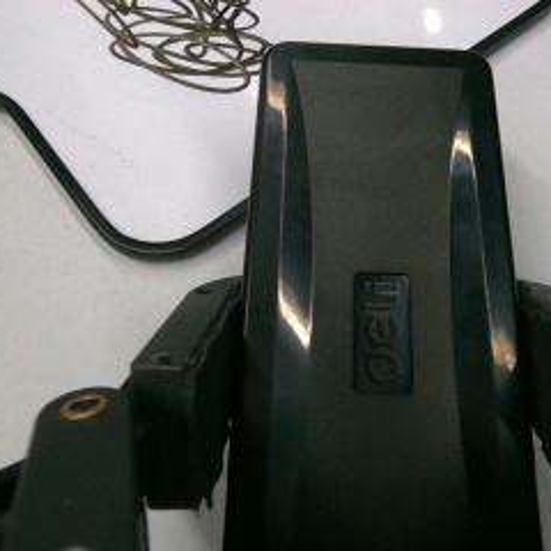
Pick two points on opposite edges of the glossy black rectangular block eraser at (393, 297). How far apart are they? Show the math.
True size ≈ 4.2 cm
Opposite edges: (245, 295), (513, 299)
Size in pixels = sqrt((513 - 245)^2 + (299 - 295)^2) = 268 px
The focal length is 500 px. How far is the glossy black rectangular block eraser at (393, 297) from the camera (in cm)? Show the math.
Depth = focal length * true size / size in pixels = 500 * 4.2 / 268 = 7.8 cm
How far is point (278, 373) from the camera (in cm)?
7.5
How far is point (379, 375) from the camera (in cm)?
7.5
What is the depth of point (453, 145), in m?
0.086
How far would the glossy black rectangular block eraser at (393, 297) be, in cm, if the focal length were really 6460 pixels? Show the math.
Depth = focal length * true size / size in pixels = 6460 * 4.2 / 268 = 101.2 cm
